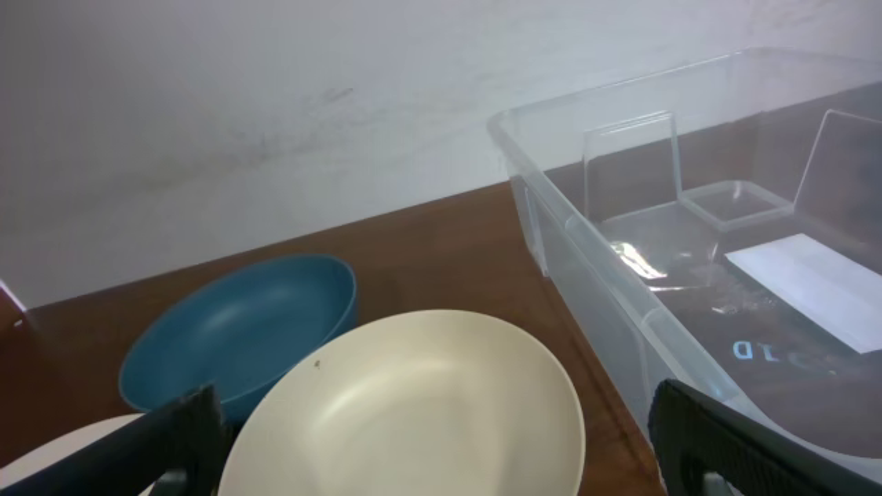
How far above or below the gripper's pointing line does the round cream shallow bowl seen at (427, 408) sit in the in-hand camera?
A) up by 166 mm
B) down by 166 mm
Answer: B
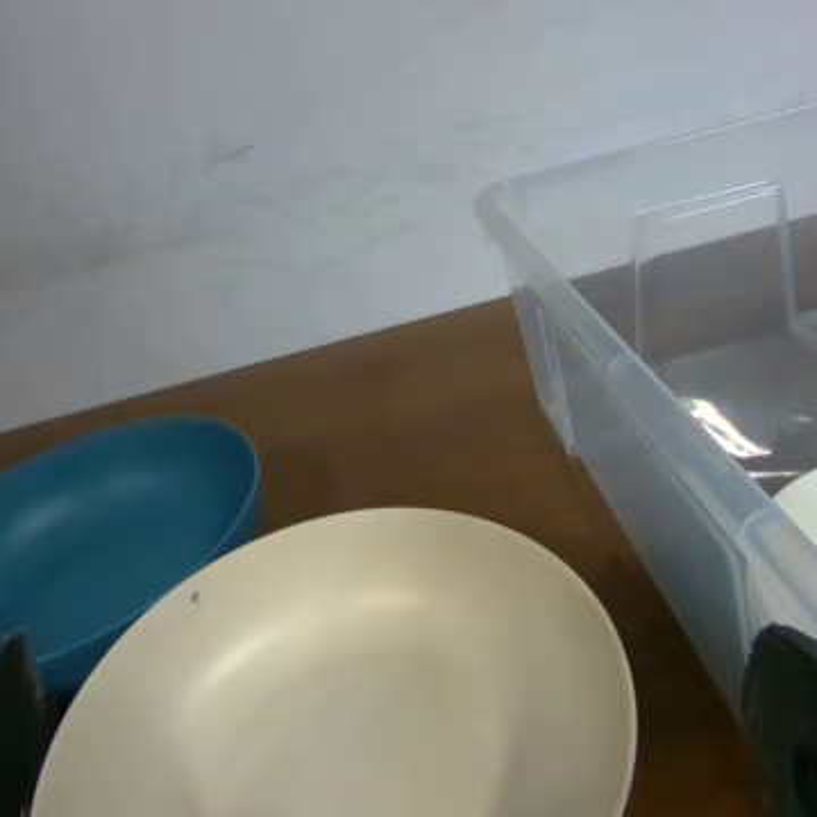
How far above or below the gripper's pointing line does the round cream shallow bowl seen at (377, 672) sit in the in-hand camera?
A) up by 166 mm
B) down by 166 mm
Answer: B
